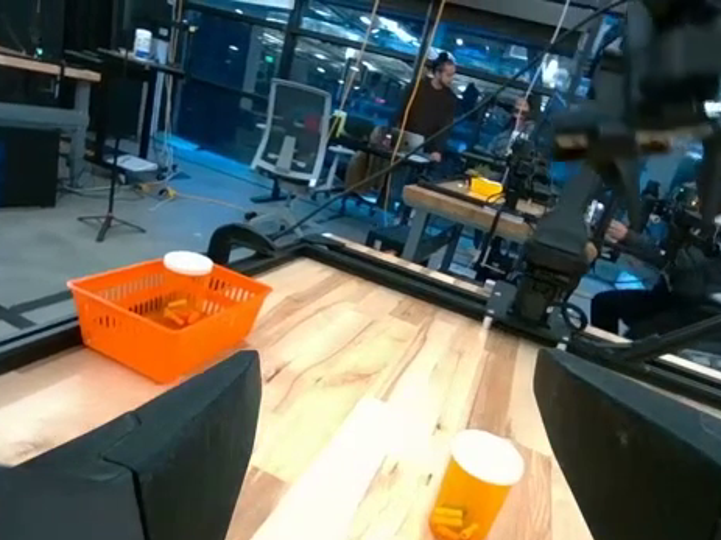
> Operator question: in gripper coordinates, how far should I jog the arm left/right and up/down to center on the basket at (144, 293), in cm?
left: 21.1 centimetres; down: 11.2 centimetres
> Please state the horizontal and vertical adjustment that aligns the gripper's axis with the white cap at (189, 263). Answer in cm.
left: 17.0 centimetres; down: 8.7 centimetres
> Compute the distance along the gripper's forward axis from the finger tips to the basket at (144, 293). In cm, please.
about 34.3 centimetres
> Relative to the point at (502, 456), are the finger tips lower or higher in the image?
higher
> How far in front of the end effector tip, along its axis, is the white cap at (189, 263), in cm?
about 35.5 centimetres
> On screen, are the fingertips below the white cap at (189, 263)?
yes
